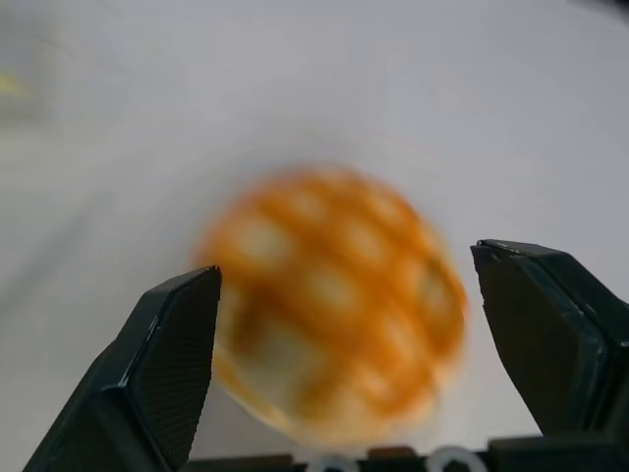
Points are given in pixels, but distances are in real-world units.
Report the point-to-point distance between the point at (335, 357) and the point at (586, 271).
6.2 centimetres

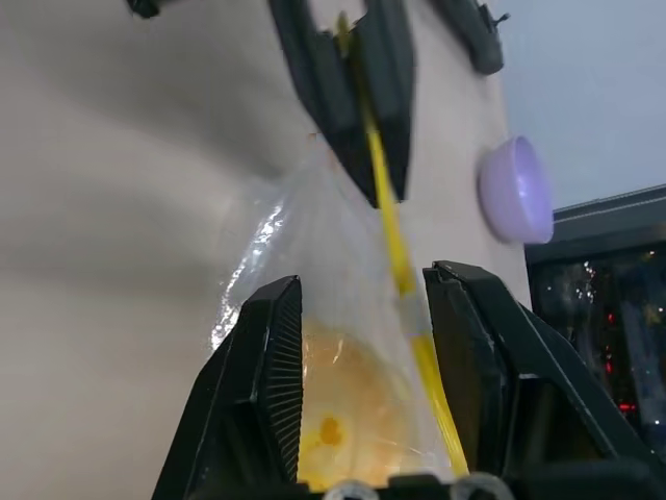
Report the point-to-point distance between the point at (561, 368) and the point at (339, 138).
8.1 centimetres

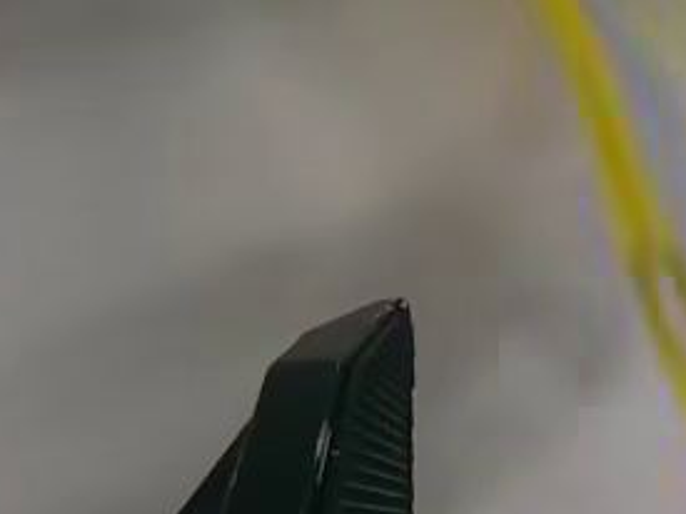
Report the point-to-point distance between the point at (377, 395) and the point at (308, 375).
0.9 centimetres

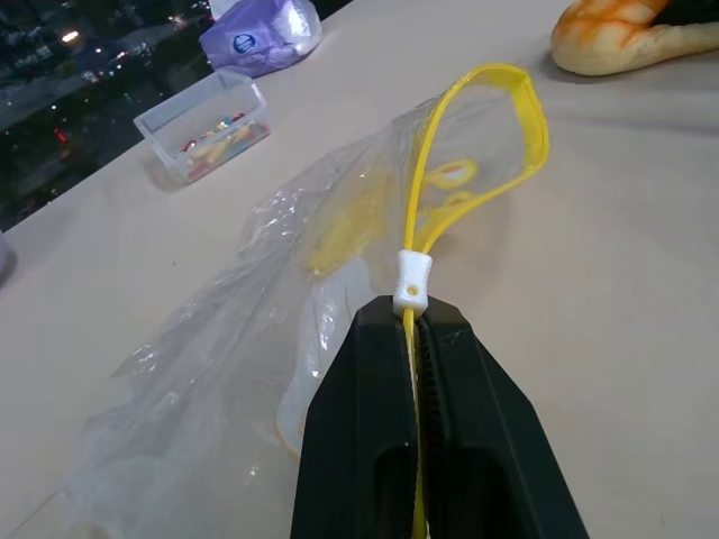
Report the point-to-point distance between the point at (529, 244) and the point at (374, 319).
11.9 centimetres

